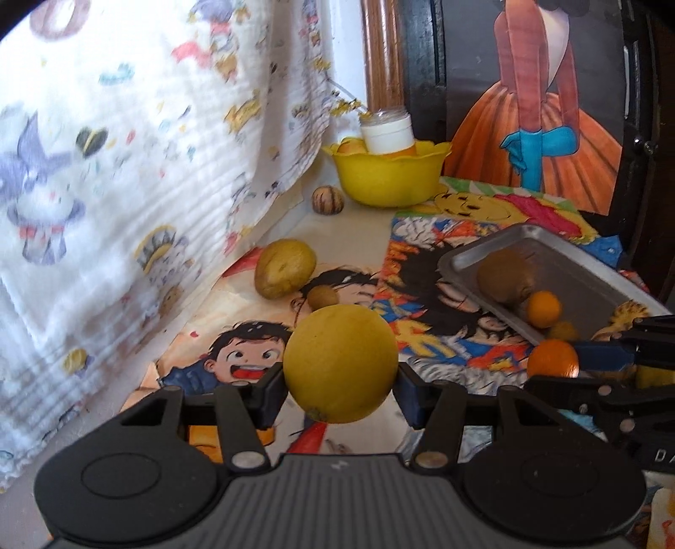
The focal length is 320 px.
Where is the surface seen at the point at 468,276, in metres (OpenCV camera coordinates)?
(0.138, -0.017, 0.317)

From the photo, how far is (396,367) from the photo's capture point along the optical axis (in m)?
0.133

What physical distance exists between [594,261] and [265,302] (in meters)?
0.399

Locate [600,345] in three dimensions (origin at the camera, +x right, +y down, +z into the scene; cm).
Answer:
(15.1, 3.1, 13.3)

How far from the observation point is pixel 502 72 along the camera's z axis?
1.943 feet

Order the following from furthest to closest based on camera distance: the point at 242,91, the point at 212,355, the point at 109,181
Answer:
1. the point at 212,355
2. the point at 242,91
3. the point at 109,181

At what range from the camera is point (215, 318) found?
0.901 feet

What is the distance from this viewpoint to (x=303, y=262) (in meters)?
0.297

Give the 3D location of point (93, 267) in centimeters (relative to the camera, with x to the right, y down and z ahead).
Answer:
(-11.8, -1.2, 11.4)

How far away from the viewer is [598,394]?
0.097m

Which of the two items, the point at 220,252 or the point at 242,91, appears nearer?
the point at 242,91

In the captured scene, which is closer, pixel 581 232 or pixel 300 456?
pixel 300 456

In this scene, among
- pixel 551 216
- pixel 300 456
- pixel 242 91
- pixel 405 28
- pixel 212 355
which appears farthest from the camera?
pixel 405 28

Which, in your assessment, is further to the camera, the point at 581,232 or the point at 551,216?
the point at 551,216

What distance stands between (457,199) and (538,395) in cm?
48.1

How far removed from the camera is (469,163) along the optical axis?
773mm

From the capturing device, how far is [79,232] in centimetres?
10.4

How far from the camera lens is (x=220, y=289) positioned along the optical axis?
0.298 meters

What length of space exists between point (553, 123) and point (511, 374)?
823 millimetres

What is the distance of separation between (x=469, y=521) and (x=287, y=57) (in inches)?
17.66

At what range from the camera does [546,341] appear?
5.89 inches

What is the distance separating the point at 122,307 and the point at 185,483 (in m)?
0.127

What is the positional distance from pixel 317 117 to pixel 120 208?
379 millimetres
